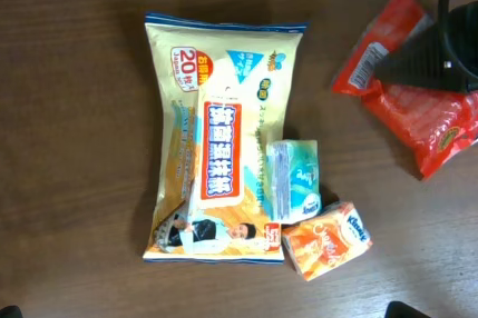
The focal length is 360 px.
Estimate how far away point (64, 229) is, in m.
0.349
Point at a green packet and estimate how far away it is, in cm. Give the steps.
Location: (291, 206)
Edge pixels: (292, 140), (292, 222)
Apparent size = 222 - 140 = 82 px
Physical size: about 7.2 cm
Distance from the camera = focal length * physical size / apparent size = 360 * 7.2 / 82 = 31.6 cm
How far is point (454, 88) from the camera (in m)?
0.288
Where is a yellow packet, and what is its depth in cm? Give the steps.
Location: (222, 62)
Edge pixels: (207, 260), (225, 24)
Apparent size = sqrt((225 - 207)^2 + (260 - 24)^2) = 237 px
Physical size: about 20.9 cm
Distance from the camera = focal length * physical size / apparent size = 360 * 20.9 / 237 = 31.7 cm
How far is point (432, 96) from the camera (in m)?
0.332
